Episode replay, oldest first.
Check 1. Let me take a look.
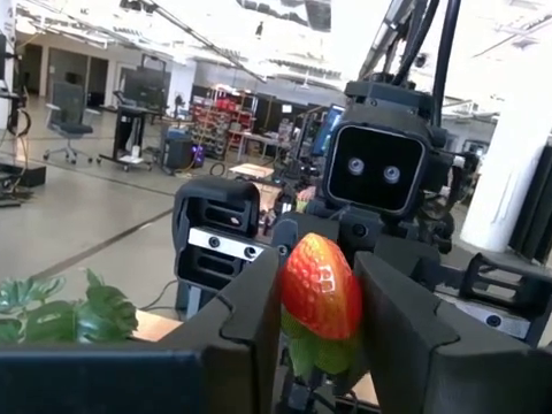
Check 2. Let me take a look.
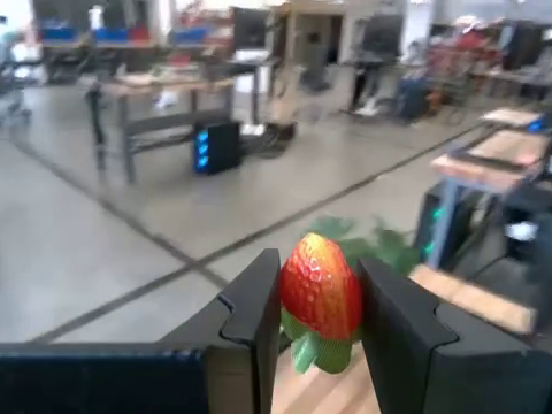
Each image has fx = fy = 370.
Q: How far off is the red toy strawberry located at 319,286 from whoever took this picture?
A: 0.09 m.
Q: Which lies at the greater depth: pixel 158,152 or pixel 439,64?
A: Pixel 439,64.
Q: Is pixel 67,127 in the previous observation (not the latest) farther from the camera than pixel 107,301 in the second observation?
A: Yes.
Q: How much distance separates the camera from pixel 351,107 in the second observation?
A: 5.91 m.
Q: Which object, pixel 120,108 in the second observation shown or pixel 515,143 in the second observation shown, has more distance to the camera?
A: Pixel 120,108 in the second observation shown.
